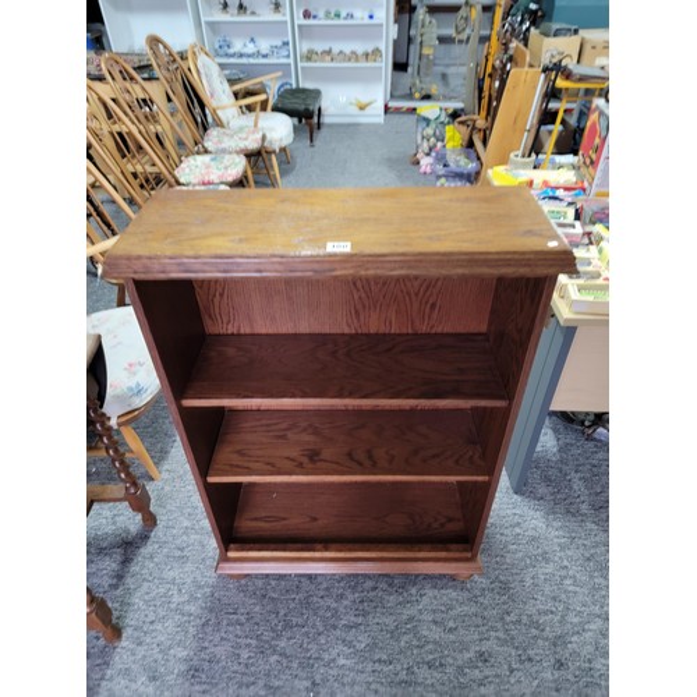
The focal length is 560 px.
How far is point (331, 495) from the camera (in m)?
1.58
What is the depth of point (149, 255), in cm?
89.1
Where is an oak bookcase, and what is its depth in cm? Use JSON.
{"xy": [343, 363], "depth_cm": 118.5}
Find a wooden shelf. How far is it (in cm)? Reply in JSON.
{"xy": [346, 371], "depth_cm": 116.5}
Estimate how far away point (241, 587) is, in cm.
152.0
